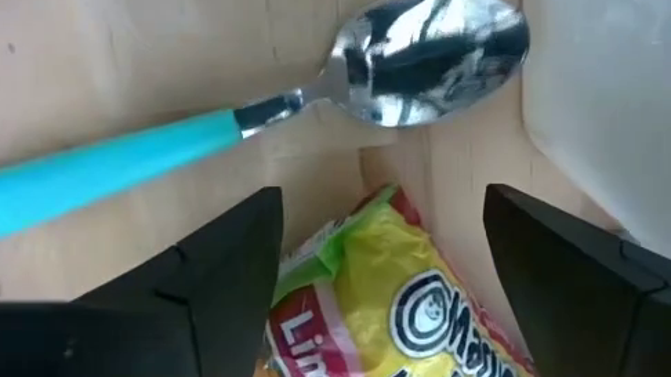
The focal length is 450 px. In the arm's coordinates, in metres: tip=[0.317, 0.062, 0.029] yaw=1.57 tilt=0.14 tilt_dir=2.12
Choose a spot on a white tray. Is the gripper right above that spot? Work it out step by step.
White tray: at (644, 26)
Going straight down, the gripper lands at: (369, 157)
Offset right in the picture: about 0.046 m
Offset up in the picture: about 0.044 m
Picture right, in the arm's axes = (cos(yaw), sin(yaw)) = (cos(1.57), sin(1.57)) = (0.001, 1.000)
Picture up, in the arm's axes = (-sin(yaw), cos(yaw)) = (-1.000, 0.001)
Move = offset right * picture right + offset up * picture up = 0.046 * (0.001, 1.000) + 0.044 * (-1.000, 0.001) = (-0.044, 0.046) m
New position = tip + move = (0.317, 0.062) + (-0.044, 0.046) = (0.273, 0.108) m
Distance to move = sqrt((-0.044)^2 + 0.046^2) = 0.064 m
Lined up (within 0.02 m)? 0.064 >= 0.02, so no
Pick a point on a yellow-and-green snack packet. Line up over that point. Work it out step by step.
Yellow-and-green snack packet: at (374, 304)
Going straight down, the gripper lands at: (369, 157)
Offset right in the picture: about -0.005 m
Offset up in the picture: about -0.023 m
Picture right, in the arm's axes = (cos(yaw), sin(yaw)) = (cos(1.57), sin(1.57)) = (0.001, 1.000)
Picture up, in the arm's axes = (-sin(yaw), cos(yaw)) = (-1.000, 0.001)
Move = offset right * picture right + offset up * picture up = -0.005 * (0.001, 1.000) + (-0.023) * (-1.000, 0.001) = (0.023, -0.005) m
New position = tip + move = (0.317, 0.062) + (0.023, -0.005) = (0.340, 0.057) m
Distance to move = sqrt(0.023^2 + (-0.005)^2) = 0.024 m
Already lined up (within 0.02 m)? 0.024 >= 0.02, so no
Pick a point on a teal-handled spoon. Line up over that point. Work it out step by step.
Teal-handled spoon: at (79, 180)
Going straight down, the gripper lands at: (369, 157)
Offset right in the picture: about -0.082 m
Offset up in the picture: about 0.002 m
Picture right, in the arm's axes = (cos(yaw), sin(yaw)) = (cos(1.57), sin(1.57)) = (0.001, 1.000)
Picture up, in the arm's axes = (-sin(yaw), cos(yaw)) = (-1.000, 0.001)
Move = offset right * picture right + offset up * picture up = -0.082 * (0.001, 1.000) + 0.002 * (-1.000, 0.001) = (-0.002, -0.082) m
New position = tip + move = (0.317, 0.062) + (-0.002, -0.082) = (0.315, -0.020) m
Distance to move = sqrt((-0.002)^2 + (-0.082)^2) = 0.082 m
Already lined up (within 0.02 m)? 0.082 >= 0.02, so no
